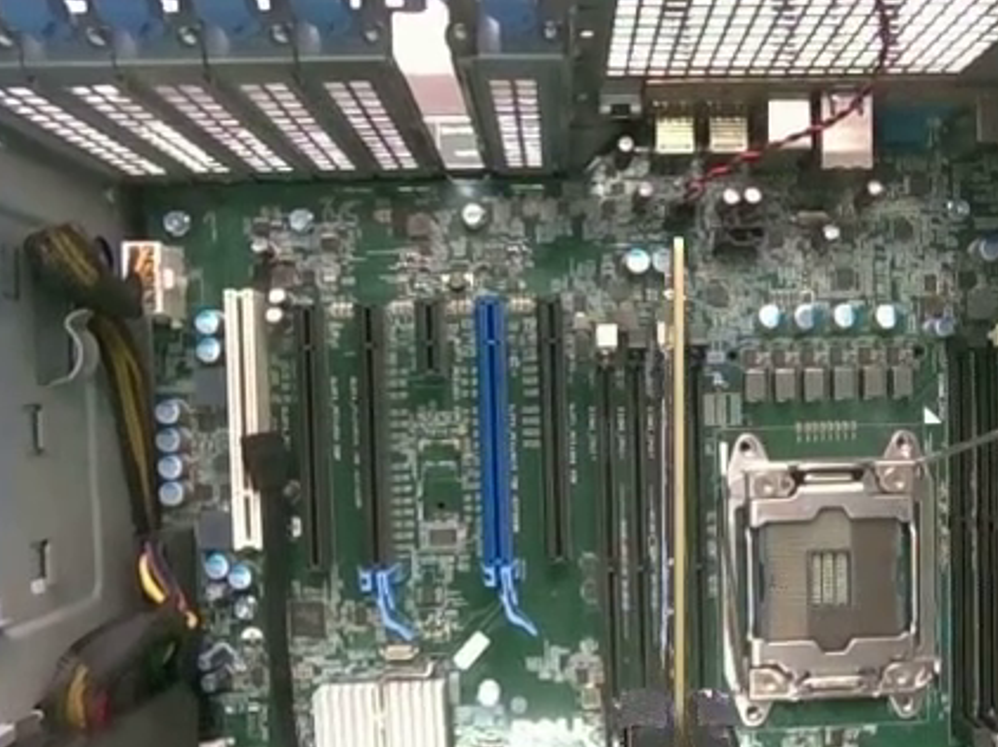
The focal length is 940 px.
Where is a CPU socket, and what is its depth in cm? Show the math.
Location: (831, 577)
Opposite edges: (828, 460), (832, 699)
Apparent size = √((832 − 828)² + (699 − 460)²) = 239 px
Physical size ≈ 8.4 cm
Distance = focal length × physical size ÷ apparent size = 940 × 8.4 ÷ 239 = 33.0 cm
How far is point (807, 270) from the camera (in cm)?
32.7
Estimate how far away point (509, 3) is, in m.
0.20
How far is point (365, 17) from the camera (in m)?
0.21
